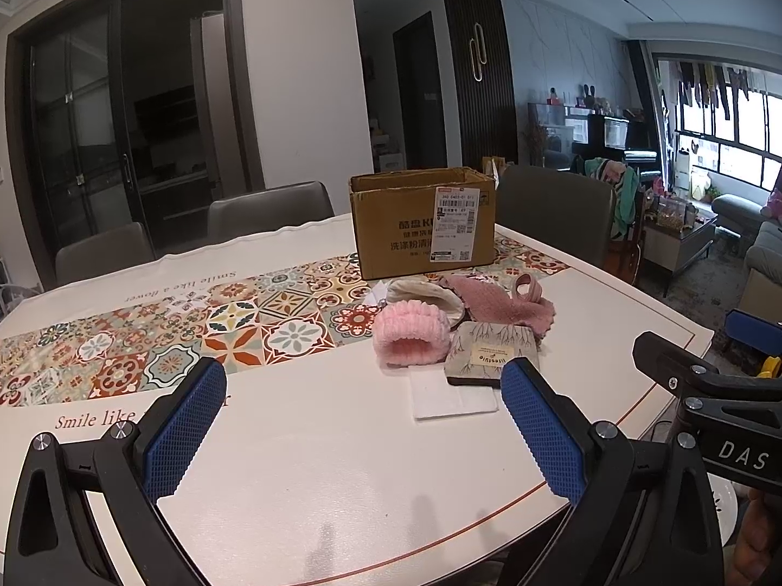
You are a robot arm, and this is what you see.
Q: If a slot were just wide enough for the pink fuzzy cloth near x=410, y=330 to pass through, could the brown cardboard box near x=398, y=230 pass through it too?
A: no
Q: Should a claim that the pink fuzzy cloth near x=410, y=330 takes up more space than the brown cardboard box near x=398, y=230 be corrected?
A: yes
